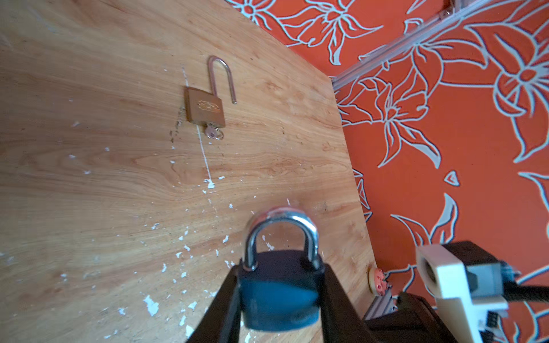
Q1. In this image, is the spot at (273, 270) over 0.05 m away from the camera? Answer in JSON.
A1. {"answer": true}

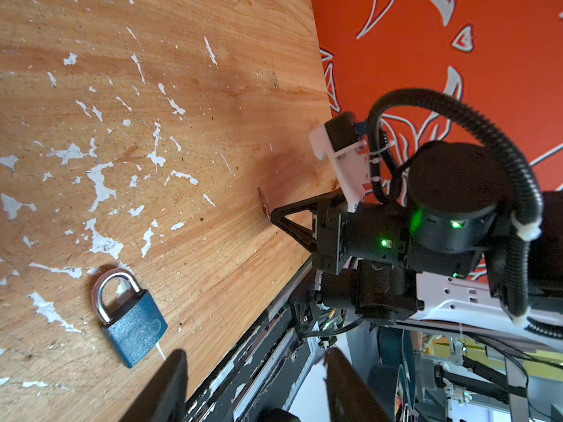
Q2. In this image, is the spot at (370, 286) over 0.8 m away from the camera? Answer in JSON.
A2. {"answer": false}

